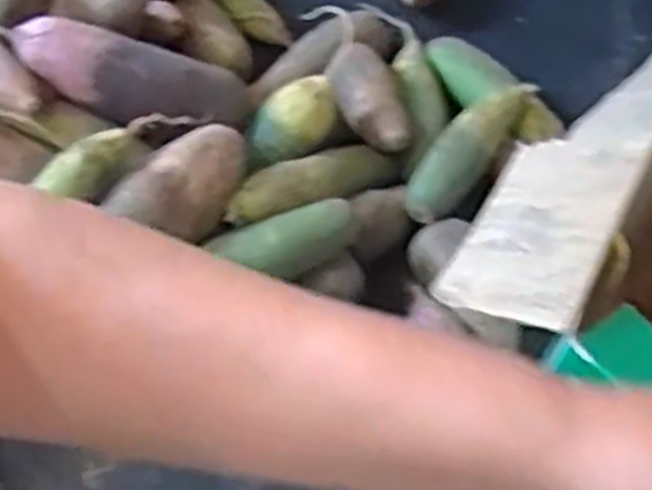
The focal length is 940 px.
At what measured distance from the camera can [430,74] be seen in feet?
3.27

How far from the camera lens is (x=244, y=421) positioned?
10.86 inches

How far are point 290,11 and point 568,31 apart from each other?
12.90 inches

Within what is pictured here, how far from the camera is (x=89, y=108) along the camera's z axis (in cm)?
83.6

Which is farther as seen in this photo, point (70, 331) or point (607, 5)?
point (607, 5)

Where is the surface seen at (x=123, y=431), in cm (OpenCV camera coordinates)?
(-6.2, 5.7, 28.4)

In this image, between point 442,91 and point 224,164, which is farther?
point 442,91

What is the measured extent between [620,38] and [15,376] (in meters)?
0.95

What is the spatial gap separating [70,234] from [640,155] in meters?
0.47

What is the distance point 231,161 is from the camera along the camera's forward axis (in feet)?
2.66

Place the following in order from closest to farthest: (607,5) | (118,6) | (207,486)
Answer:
1. (207,486)
2. (118,6)
3. (607,5)

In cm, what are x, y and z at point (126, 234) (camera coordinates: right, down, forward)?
(-6.2, -0.3, 28.9)

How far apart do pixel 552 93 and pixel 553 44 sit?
0.197 feet

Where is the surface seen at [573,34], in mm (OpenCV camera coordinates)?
(275, -233, 1082)

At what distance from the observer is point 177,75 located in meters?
0.85

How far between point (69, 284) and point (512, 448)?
13.5 centimetres

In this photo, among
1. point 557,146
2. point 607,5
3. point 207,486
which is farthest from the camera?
point 607,5

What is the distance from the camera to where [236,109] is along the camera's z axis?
88.8cm

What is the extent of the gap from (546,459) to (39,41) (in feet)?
2.25

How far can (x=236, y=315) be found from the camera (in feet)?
0.90

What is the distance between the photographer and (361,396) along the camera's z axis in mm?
266

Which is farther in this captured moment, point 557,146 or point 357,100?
point 357,100

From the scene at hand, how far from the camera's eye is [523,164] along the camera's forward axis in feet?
2.26
